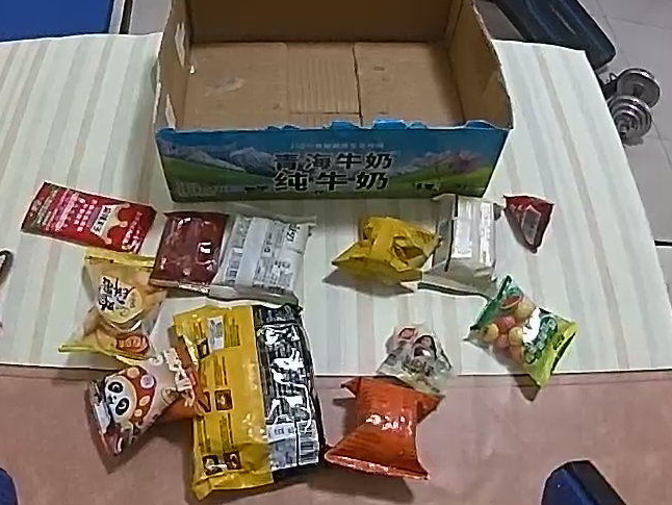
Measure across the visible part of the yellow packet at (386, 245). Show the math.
True span ≈ 6.3 cm
Edge pixels: (376, 278), (396, 218)
Span in pixels = √((396 − 376)² + (278 − 218)²) = 63 px
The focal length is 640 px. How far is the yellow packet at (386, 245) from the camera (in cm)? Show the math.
Distance = focal length × true span ÷ span in pixels = 640 × 6.3 ÷ 63 = 64.0 cm
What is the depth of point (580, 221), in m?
0.657
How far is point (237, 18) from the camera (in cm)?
71.8
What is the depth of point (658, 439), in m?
0.546
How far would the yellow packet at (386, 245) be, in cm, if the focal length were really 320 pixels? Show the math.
Distance = focal length × true span ÷ span in pixels = 320 × 6.3 ÷ 63 = 32.0 cm
